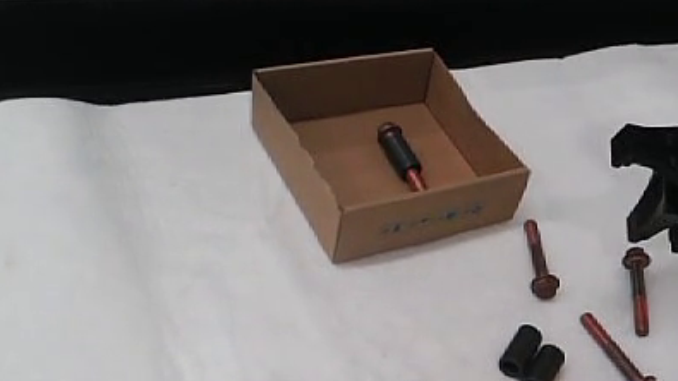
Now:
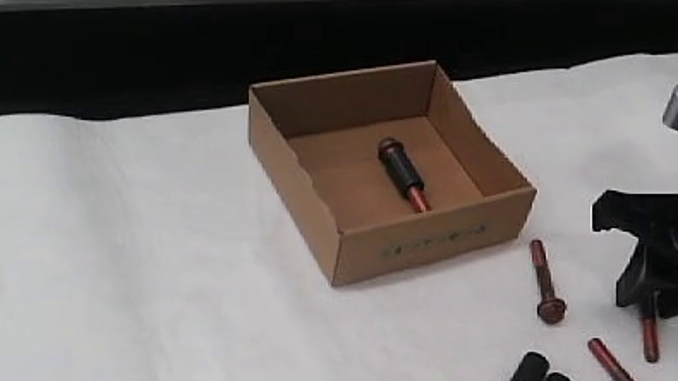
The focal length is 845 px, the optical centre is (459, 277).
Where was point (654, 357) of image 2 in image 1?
[644, 332]
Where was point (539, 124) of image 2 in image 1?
[534, 111]
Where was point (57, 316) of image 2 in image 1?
[69, 288]
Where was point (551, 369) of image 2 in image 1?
[544, 341]
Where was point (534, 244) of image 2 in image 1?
[528, 224]
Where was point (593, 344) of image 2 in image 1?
[585, 318]
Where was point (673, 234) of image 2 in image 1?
moved
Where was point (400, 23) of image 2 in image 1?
[398, 13]
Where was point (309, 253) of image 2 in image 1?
[311, 231]
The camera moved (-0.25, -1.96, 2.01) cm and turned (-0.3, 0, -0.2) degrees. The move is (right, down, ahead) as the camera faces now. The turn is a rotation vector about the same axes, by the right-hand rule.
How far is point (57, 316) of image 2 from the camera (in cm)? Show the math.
In image 1: (69, 288)
Lens distortion: small
Corrected for the turn = (69, 288) rotated by (0.3, 0, 0.2) degrees = (69, 282)
Shift in y = 282 - 316 = -34 px
Pixels from centre = 282 - 277 = 5 px
Depth = (focal length * move down - pixels from centre * move ahead) / shift = (845 * (-1.96) - 5 * 2.01) / (-34) = (-1656.2 - 10.05) / (-34) = -1666.25 / (-34) = 49.0 cm
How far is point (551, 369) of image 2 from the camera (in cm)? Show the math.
In image 1: (544, 341)
Lens distortion: small
Corrected for the turn = (544, 341) rotated by (0.3, 0, 0.2) degrees = (544, 337)
Shift in y = 337 - 369 = -32 px
Pixels from centre = 337 - 277 = 60 px
Depth = (focal length * move down - pixels from centre * move ahead) / shift = (845 * (-1.96) - 60 * 2.01) / (-32) = (-1656.2 - 120.6) / (-32) = -1776.8 / (-32) = 55.5 cm
